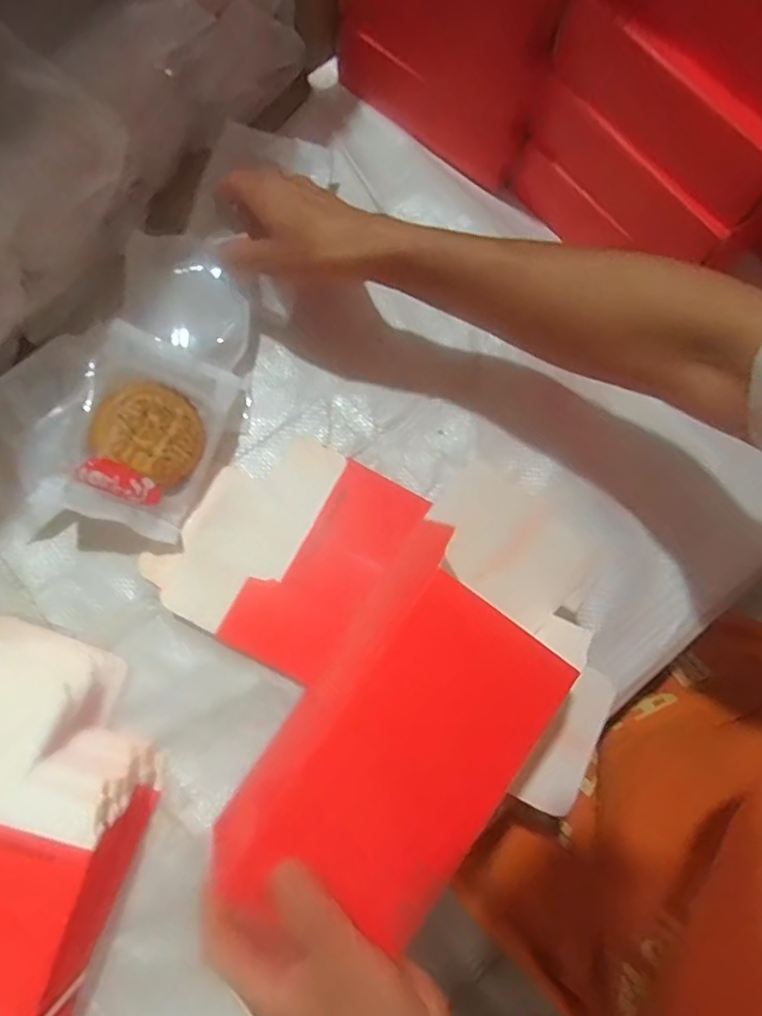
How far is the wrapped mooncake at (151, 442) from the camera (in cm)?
38.0
